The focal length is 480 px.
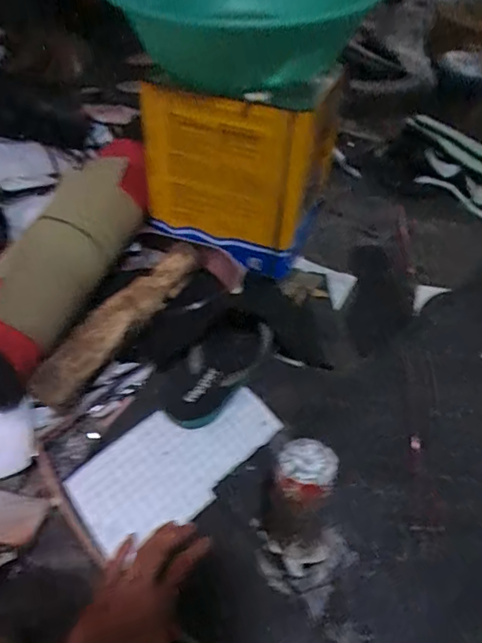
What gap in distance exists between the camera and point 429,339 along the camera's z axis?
68.0 cm

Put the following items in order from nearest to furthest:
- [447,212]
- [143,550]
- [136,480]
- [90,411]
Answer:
[143,550], [136,480], [90,411], [447,212]

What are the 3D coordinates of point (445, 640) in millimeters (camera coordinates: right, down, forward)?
(190, 296, 450)

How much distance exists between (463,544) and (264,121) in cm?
52.3

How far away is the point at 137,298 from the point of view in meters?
0.651

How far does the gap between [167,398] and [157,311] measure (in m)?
0.134

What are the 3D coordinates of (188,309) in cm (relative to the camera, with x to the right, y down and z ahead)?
(-7.5, -1.7, 68.2)

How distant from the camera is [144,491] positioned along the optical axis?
0.539 m

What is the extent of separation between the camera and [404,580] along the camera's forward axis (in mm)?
476

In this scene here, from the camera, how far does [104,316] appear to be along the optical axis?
626 millimetres

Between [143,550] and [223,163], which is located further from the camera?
[223,163]

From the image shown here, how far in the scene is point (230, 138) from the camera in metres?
0.603

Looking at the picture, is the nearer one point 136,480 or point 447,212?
point 136,480

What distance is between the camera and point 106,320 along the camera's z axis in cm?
62.5

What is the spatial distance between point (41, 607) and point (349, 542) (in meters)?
0.304

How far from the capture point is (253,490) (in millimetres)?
532

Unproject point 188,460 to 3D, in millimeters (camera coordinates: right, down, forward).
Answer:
(-61, 161, 561)

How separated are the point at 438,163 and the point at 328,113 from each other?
0.358m

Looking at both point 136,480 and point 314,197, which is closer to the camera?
point 136,480

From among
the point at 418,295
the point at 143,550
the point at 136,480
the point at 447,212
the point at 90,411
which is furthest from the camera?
the point at 447,212

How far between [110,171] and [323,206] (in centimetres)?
34.7

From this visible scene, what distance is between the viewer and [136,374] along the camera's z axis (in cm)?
64.1

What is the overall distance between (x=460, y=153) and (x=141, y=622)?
926 mm
